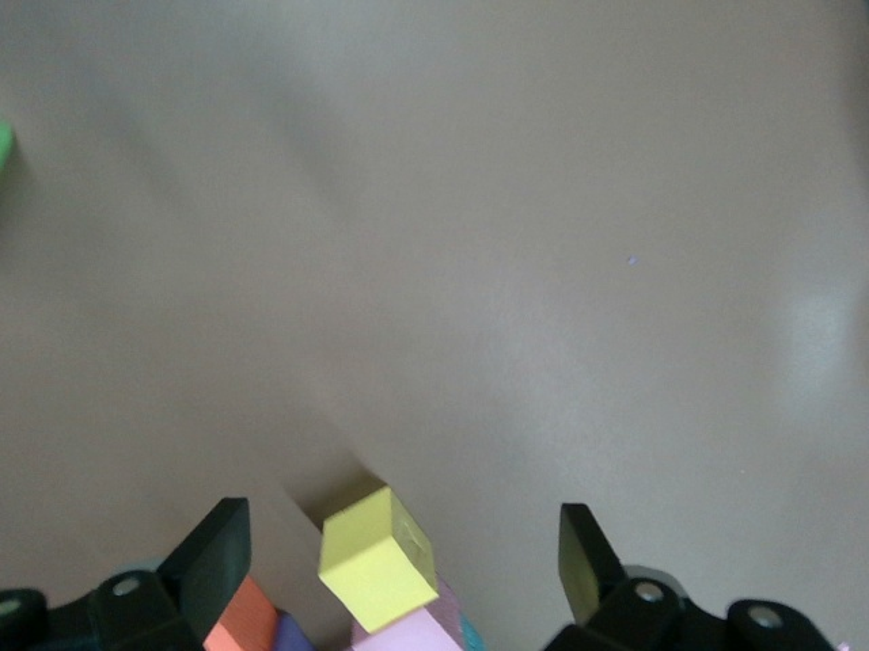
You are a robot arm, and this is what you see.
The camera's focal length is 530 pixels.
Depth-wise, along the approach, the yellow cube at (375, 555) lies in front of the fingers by 0.18 m.
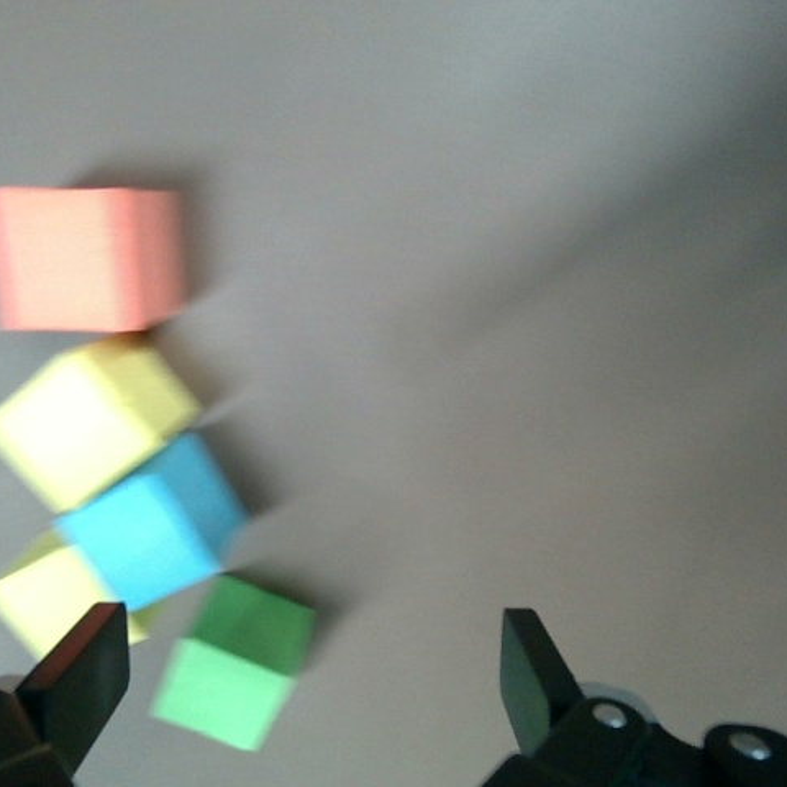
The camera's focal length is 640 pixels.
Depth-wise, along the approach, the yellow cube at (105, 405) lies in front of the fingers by 0.14 m.
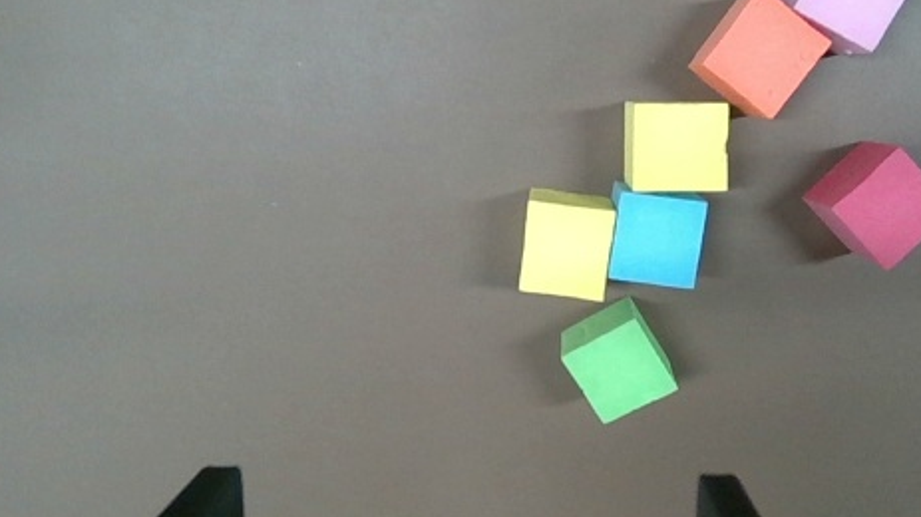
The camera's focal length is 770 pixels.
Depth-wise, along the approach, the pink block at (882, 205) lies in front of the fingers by 0.35 m.
